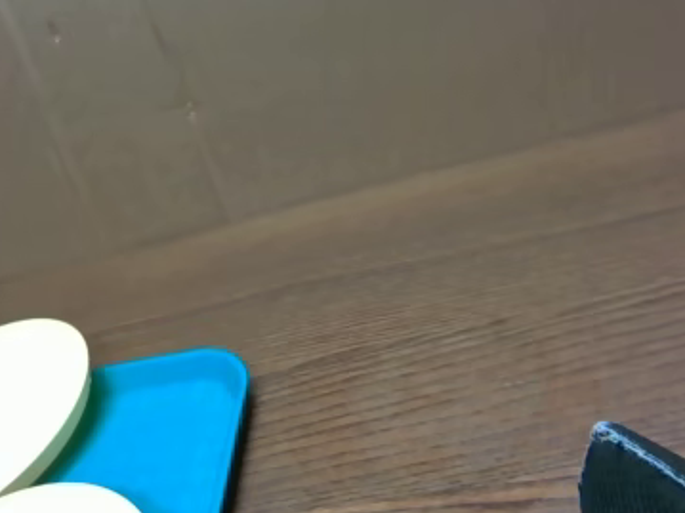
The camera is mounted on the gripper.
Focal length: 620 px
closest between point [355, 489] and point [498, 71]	Point [355, 489].
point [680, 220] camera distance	44.1 cm.
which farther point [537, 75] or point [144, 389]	Point [537, 75].
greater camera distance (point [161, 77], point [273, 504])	Point [161, 77].
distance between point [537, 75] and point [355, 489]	41.2 cm.
